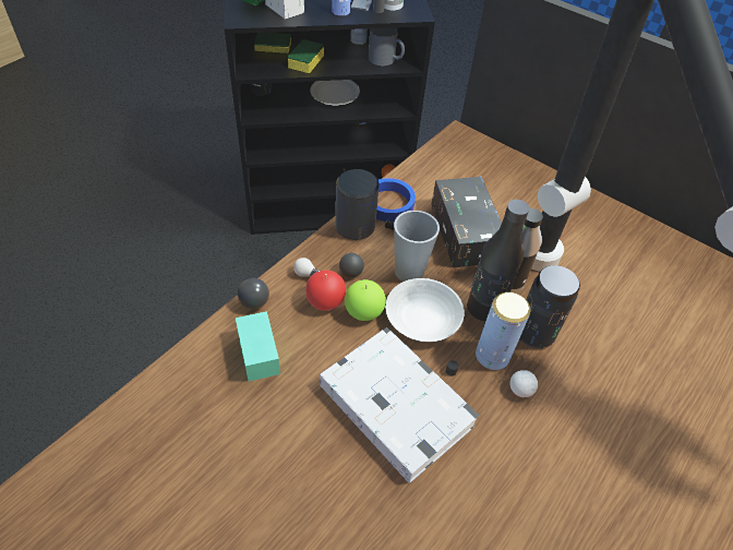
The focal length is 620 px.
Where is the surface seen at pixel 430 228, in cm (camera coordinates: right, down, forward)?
(10.5, -7.6, 102.9)

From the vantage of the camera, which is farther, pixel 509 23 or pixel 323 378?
pixel 509 23

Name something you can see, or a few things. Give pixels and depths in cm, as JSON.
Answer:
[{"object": "bottle", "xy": [499, 261], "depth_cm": 91.9}, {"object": "bulb", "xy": [304, 267], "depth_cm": 104.4}, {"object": "book", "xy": [398, 403], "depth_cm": 88.5}, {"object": "bowl", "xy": [424, 309], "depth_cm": 103.1}]

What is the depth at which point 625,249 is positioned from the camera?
114.8cm

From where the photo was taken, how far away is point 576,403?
37.02 inches

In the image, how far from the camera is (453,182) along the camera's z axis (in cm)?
114.7

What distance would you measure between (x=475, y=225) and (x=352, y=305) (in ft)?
0.88

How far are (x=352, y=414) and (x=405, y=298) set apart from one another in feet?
0.78

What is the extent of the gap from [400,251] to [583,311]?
32.3cm

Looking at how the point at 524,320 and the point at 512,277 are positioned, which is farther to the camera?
the point at 512,277

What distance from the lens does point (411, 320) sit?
101.6 cm

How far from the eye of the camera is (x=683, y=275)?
111.5cm

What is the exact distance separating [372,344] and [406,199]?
0.37 meters

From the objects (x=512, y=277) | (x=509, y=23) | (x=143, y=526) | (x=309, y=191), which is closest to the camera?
(x=143, y=526)

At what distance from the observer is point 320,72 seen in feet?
6.35

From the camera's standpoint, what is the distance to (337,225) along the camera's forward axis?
1120 millimetres

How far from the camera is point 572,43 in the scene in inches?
45.39

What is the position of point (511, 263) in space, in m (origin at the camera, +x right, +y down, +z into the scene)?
(0.211, -0.017, 0.919)
